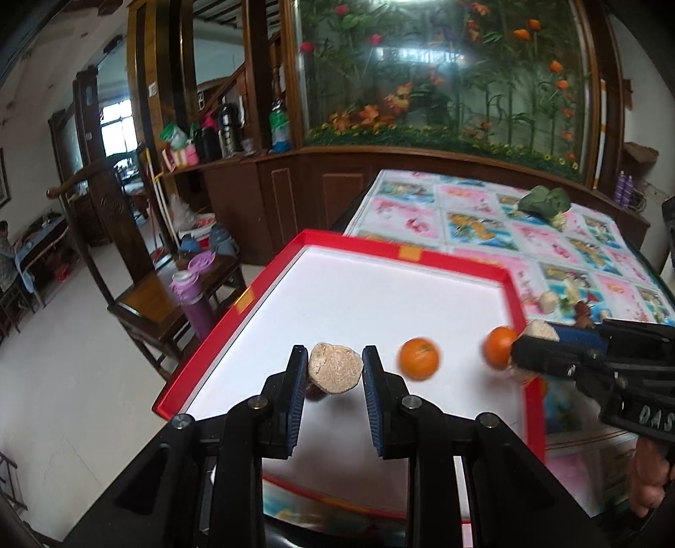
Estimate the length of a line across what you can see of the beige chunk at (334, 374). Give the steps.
Real size ≈ 2.3 cm
Edges: (331, 394), (339, 344)
Apparent size = √((339 − 331)² + (394 − 344)²) = 51 px
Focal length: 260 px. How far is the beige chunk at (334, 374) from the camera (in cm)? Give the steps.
Depth = focal length × real size ÷ apparent size = 260 × 2.3 ÷ 51 = 11.7 cm
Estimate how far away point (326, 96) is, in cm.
117.7
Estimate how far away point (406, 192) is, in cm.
54.5
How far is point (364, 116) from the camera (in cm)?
117.4
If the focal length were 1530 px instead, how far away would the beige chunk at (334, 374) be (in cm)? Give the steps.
Depth = focal length × real size ÷ apparent size = 1530 × 2.3 ÷ 51 = 69.0 cm
